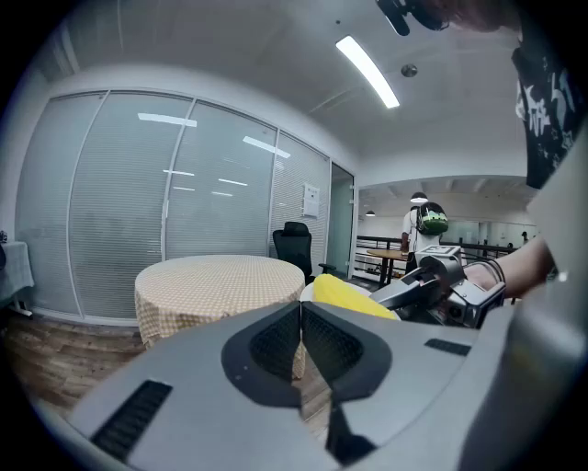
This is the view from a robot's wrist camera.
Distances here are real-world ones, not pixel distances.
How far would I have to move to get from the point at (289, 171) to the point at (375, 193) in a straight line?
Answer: 2.7 m.
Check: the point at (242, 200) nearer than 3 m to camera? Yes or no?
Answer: Yes.
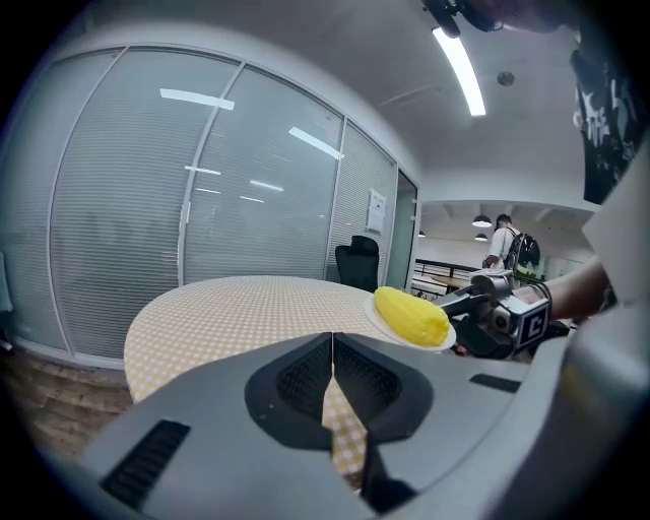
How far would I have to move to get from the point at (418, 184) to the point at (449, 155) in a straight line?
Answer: 0.9 m.
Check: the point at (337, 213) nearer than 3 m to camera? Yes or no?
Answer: Yes.
